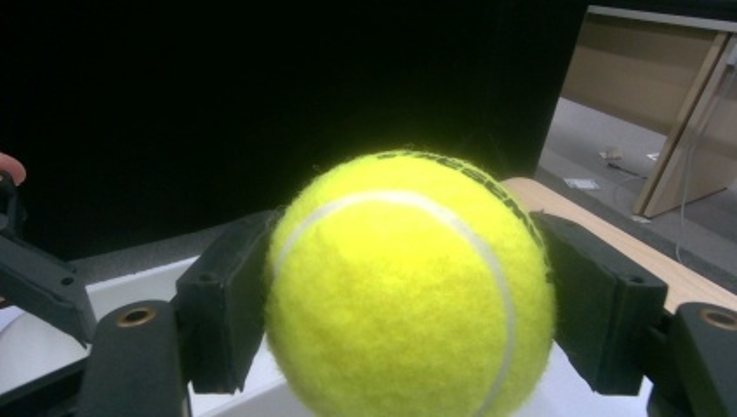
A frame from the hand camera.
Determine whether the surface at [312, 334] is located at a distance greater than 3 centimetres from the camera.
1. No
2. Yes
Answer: 2.
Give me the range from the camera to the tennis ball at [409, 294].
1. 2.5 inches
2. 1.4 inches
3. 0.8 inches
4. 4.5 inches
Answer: 1.
